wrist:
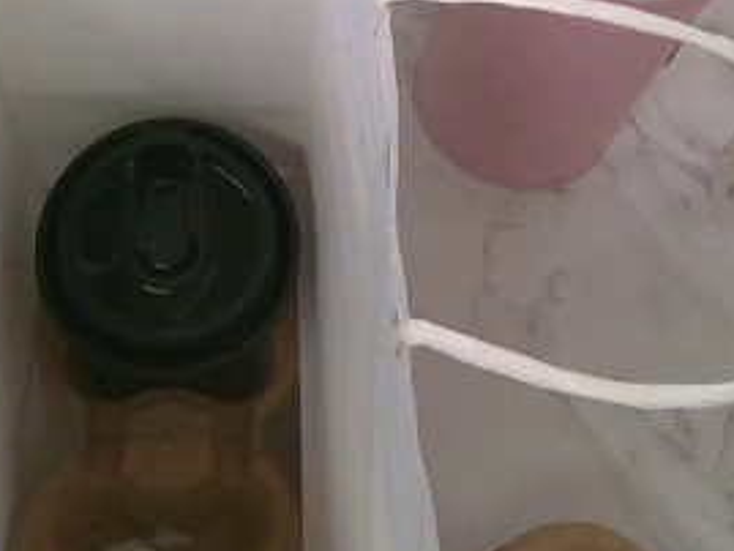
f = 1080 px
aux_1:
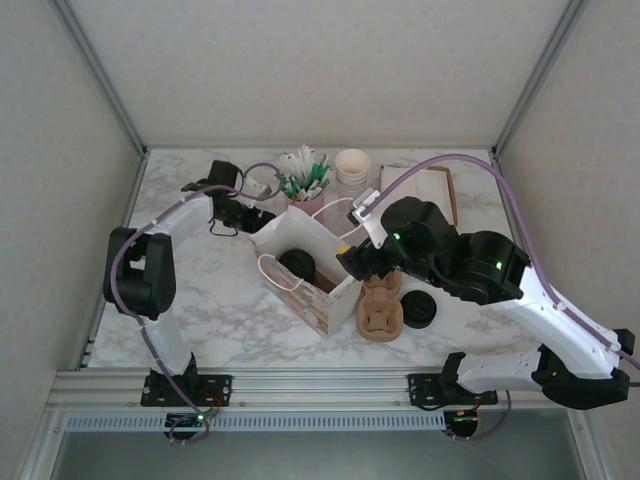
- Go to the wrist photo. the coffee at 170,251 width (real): 0.09 m
